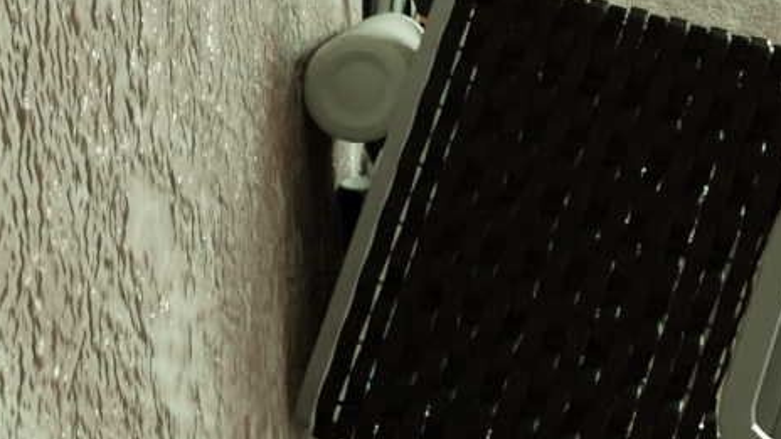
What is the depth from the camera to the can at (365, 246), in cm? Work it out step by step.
Opposite edges: (378, 169), (338, 301)
Real size across the view ≈ 7.9 cm
Size in pixels = sqrt((378 - 338)^2 + (301 - 169)^2) = 138 px
Focal length ≈ 1540 px
Depth = focal length * real size / size in pixels = 1540 * 7.9 / 138 = 88.2 cm
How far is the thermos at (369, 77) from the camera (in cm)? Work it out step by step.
Opposite edges: (383, 13), (336, 140)
Real size across the view ≈ 7.3 cm
Size in pixels = sqrt((383 - 336)^2 + (140 - 13)^2) = 135 px
Depth = focal length * real size / size in pixels = 1540 * 7.3 / 135 = 83.3 cm
